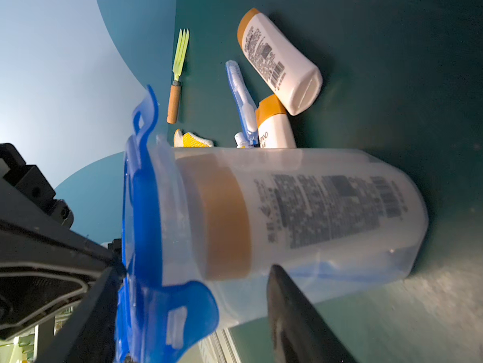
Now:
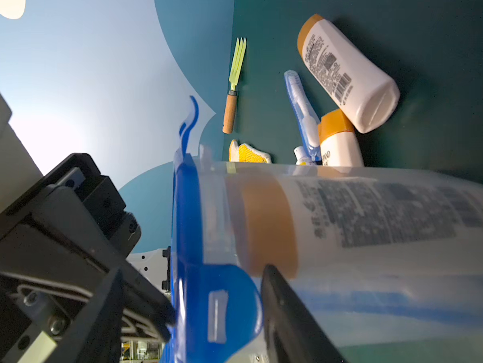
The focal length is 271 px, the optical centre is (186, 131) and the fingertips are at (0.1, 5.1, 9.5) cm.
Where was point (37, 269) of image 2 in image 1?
out of view
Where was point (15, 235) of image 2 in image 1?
out of view
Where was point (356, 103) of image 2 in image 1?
[288, 88]
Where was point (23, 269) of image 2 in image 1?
out of view
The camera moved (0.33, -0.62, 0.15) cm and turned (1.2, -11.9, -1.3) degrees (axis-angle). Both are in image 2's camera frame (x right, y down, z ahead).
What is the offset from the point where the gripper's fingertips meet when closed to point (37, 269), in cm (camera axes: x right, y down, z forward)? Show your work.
Match in image 1: out of view, so can't triangulate
Depth by eye ≈ 11.0 cm
Right of the camera ≈ -6.1 cm
Down from the camera ≈ 5.2 cm
From the fingertips = (right, down, depth) - fingertips = (-6.1, 5.2, 11.0) - (0.1, 5.1, 9.5) = (-6.2, 0.1, 1.5) cm
Is that point where the fingertips would close? no
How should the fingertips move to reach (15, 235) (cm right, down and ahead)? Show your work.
Match in image 1: out of view, so can't triangulate
Depth by eye ≈ 12.2 cm
Right of the camera ≈ -7.8 cm
Down from the camera ≈ 4.4 cm
From the fingertips = (right, down, depth) - fingertips = (-7.8, 4.4, 12.2) - (0.1, 5.1, 9.5) = (-7.9, -0.7, 2.7) cm
Is that point where the fingertips would close? no
